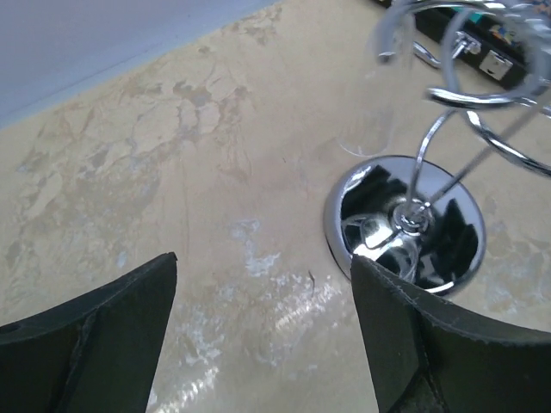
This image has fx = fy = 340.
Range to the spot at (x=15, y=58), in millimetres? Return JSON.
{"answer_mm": 346}
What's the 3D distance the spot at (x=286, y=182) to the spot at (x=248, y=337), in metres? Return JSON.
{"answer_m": 0.15}
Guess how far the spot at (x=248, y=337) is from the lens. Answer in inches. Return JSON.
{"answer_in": 11}
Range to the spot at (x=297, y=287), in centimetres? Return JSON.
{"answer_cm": 29}
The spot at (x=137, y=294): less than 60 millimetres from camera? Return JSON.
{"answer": false}
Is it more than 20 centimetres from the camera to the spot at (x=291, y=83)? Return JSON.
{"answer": true}
